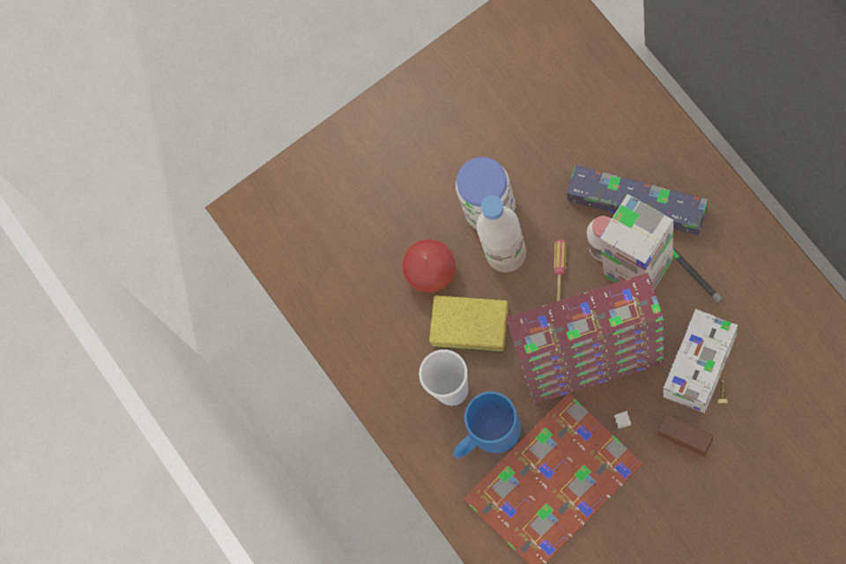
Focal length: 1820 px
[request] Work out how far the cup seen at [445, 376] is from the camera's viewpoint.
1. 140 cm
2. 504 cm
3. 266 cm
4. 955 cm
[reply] 3. 266 cm
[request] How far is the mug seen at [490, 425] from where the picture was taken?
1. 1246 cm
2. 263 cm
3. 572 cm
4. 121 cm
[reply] 2. 263 cm
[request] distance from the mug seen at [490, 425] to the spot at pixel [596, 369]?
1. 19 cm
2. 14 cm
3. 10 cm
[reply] 1. 19 cm
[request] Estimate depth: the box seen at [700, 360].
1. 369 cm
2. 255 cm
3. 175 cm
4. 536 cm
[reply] 2. 255 cm
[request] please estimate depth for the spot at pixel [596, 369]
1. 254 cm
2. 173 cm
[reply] 1. 254 cm
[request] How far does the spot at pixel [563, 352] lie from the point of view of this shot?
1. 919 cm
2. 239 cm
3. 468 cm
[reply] 2. 239 cm
